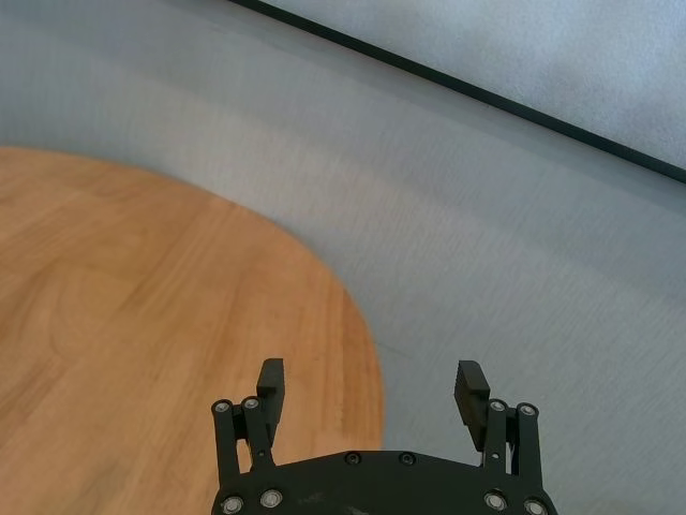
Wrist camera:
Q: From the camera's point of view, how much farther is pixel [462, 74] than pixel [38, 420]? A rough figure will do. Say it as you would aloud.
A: Eight inches.
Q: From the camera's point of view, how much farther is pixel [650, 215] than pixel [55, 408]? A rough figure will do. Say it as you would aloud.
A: Eight inches.
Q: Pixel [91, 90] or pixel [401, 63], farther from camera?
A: Pixel [91, 90].
